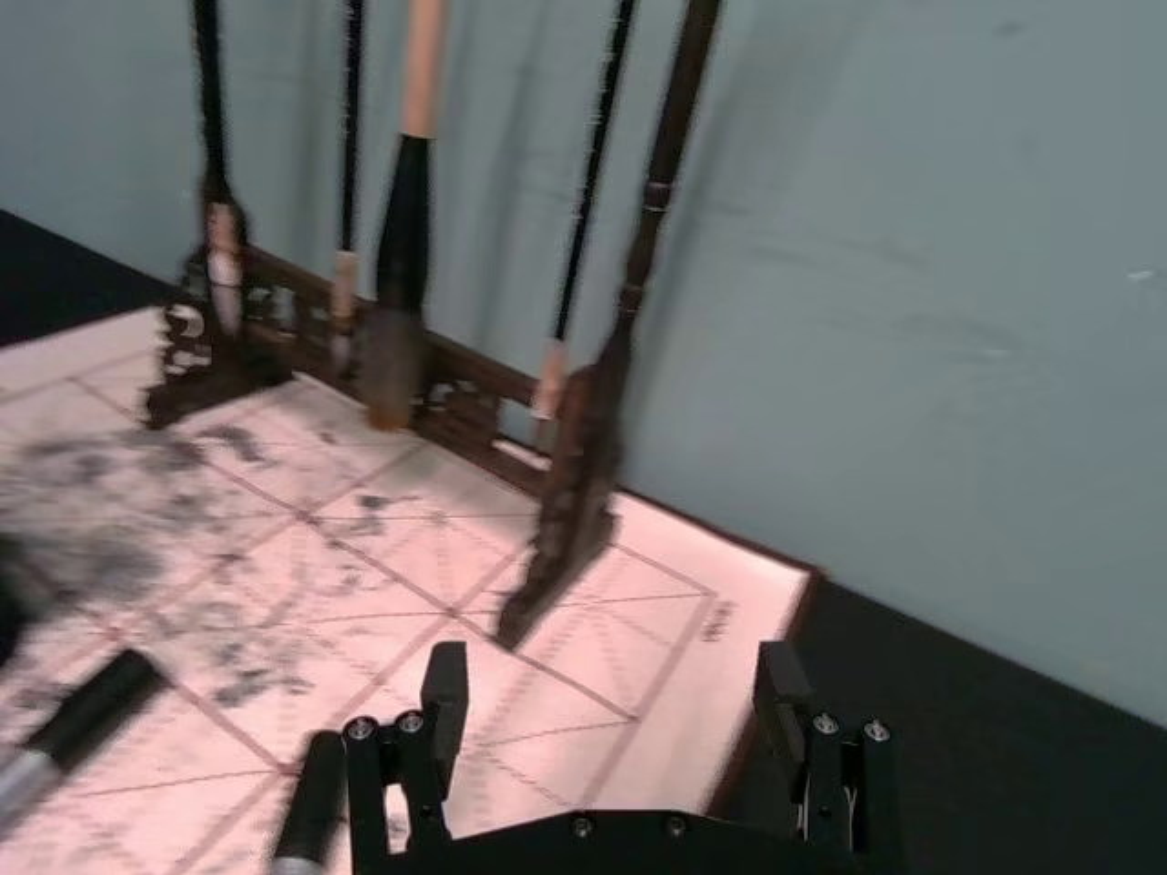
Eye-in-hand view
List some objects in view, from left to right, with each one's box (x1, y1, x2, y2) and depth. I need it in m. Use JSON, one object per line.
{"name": "black marker", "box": [0, 649, 164, 840], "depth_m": 0.248}
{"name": "dark wooden brush stand", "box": [146, 0, 720, 649], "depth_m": 0.429}
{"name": "calligraphy brush", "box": [193, 0, 246, 335], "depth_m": 0.368}
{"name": "black marker", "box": [268, 731, 345, 875], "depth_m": 0.235}
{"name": "calligraphy brush", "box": [330, 0, 365, 376], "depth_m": 0.344}
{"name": "calligraphy brush", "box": [357, 0, 445, 430], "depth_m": 0.320}
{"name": "calligraphy brush", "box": [531, 0, 636, 447], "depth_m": 0.308}

